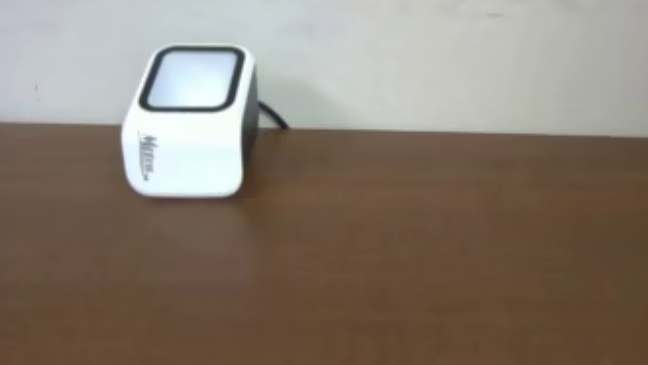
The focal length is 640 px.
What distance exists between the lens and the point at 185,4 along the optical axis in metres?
0.604

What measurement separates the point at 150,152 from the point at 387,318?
0.235 metres

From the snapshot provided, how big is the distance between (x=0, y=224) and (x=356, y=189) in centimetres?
25.9

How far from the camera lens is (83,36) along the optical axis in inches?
24.89

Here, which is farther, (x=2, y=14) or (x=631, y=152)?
(x=2, y=14)

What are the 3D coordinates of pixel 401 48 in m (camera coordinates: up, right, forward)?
(0.125, 0.074, 0.592)

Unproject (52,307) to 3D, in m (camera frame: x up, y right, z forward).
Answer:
(-0.075, -0.159, 0.402)

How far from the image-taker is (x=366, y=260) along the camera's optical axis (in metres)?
0.429

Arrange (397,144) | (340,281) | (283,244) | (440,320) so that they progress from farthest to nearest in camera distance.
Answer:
1. (397,144)
2. (283,244)
3. (340,281)
4. (440,320)

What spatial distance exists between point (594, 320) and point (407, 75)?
316mm

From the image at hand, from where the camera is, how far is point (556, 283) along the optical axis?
393 mm

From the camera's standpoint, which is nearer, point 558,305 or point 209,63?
point 558,305

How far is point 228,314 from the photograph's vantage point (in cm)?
38.6

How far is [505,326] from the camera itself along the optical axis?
361 mm

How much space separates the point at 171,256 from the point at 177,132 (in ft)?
0.337

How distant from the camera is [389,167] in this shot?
553 millimetres

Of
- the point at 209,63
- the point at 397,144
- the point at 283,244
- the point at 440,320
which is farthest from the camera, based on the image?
the point at 397,144

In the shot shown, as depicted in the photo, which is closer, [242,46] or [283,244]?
[283,244]

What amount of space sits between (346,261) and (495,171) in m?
0.187

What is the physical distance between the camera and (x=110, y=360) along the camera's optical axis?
0.356 metres

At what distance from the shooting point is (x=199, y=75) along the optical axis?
0.541 meters

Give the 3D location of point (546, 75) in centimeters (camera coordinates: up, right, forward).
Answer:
(10.2, 21.1, 58.3)

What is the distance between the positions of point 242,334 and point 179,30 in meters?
0.345
